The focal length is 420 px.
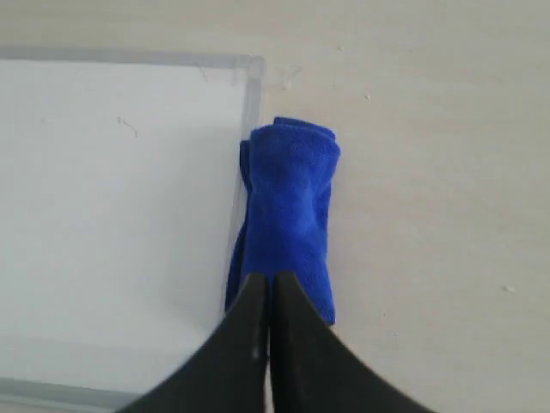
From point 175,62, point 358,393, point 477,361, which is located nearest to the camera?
point 358,393

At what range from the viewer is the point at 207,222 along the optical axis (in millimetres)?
339

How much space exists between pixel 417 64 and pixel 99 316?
0.343 metres

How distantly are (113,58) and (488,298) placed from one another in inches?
15.24

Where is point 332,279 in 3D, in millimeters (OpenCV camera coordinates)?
(43, 67, 316)

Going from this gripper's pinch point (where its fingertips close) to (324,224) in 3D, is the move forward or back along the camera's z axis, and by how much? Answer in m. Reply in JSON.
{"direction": "forward", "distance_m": 0.200}

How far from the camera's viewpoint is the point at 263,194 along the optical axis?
1.022 ft

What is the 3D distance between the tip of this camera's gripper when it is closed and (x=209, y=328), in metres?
0.203

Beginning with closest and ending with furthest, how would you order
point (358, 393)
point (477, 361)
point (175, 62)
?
point (358, 393)
point (477, 361)
point (175, 62)

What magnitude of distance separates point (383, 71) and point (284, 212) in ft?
0.590

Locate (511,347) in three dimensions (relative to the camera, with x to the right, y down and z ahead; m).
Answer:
(0.162, 0.107, 0.290)

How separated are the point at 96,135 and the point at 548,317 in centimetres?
38.3

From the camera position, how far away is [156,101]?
1.282ft

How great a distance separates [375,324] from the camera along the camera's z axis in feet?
0.989

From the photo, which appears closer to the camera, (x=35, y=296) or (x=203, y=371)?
(x=203, y=371)

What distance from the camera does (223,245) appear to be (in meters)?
0.330

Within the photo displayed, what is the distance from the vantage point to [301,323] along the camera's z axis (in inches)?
3.46

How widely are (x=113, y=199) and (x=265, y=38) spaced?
0.210m

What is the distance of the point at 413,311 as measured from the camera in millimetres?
304

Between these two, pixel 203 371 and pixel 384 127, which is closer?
pixel 203 371

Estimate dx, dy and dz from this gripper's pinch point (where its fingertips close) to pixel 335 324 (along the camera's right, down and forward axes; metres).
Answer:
(0.045, 0.065, 0.183)

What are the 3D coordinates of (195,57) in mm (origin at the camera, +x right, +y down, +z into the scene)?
(-75, -127, 409)

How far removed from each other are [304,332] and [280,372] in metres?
0.013

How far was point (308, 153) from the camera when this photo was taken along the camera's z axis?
1.036 feet

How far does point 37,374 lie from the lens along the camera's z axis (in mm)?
300

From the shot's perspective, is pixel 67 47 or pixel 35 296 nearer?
pixel 35 296

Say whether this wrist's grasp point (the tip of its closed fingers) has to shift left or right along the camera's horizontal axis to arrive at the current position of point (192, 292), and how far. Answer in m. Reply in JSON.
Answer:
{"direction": "left", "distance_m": 0.060}
